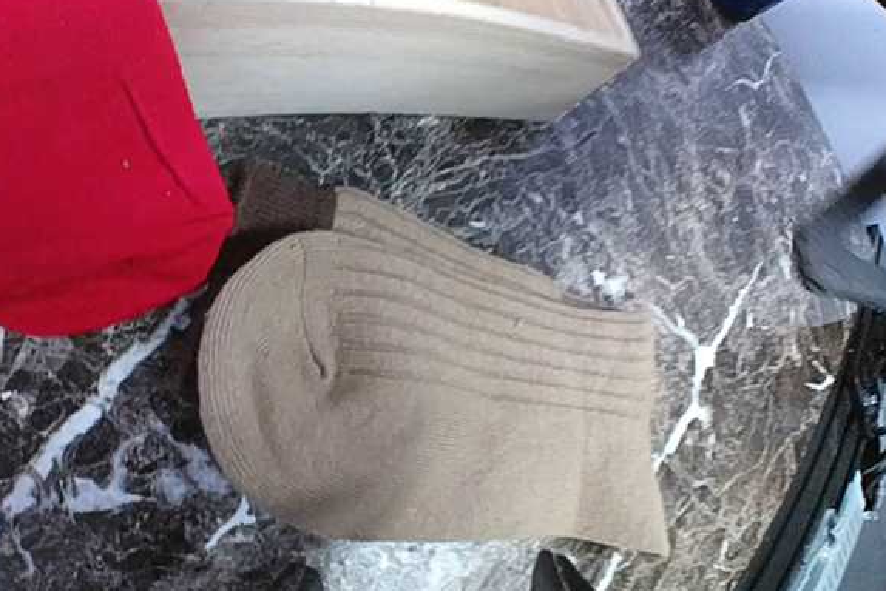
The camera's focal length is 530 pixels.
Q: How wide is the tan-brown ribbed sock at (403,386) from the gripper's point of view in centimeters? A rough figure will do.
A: 9
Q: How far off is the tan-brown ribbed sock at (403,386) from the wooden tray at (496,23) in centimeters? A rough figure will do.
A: 10
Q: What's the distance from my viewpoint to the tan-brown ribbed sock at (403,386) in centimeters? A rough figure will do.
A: 14
